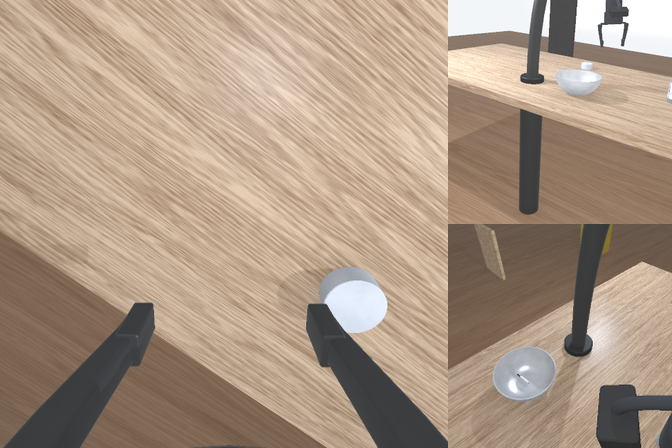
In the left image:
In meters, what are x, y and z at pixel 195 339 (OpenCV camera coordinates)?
(-0.030, 0.118, 0.313)

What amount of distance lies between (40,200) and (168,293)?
145 millimetres

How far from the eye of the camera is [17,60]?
24.4 centimetres

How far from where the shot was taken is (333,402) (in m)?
0.317

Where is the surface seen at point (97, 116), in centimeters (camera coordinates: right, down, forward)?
(-10.3, -8.7, 25.0)

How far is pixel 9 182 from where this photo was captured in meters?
0.281

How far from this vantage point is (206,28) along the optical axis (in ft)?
0.716

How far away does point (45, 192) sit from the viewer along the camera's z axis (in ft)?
0.917

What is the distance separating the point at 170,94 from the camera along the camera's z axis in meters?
0.237

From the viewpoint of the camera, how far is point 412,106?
0.710 ft

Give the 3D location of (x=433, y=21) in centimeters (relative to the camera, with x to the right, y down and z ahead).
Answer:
(13.9, -13.5, 19.8)

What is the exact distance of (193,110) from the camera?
9.38 inches

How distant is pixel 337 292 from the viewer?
246mm
